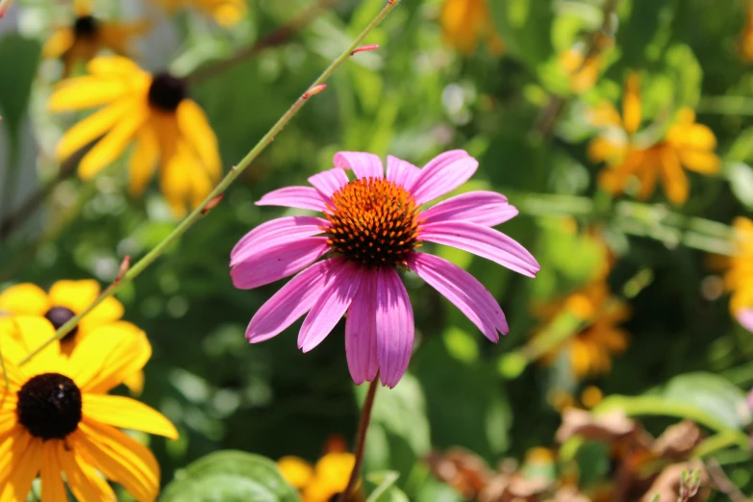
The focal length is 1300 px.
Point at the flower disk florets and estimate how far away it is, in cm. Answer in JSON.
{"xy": [373, 222], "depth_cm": 36.4}
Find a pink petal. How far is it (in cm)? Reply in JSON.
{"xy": [482, 244], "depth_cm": 35.1}
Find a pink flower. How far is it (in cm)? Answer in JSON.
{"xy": [374, 257], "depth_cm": 36.4}
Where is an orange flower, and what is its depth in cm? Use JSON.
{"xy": [650, 156], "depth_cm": 62.0}
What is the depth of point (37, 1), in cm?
69.1
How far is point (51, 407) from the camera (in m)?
0.359
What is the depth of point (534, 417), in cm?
66.5
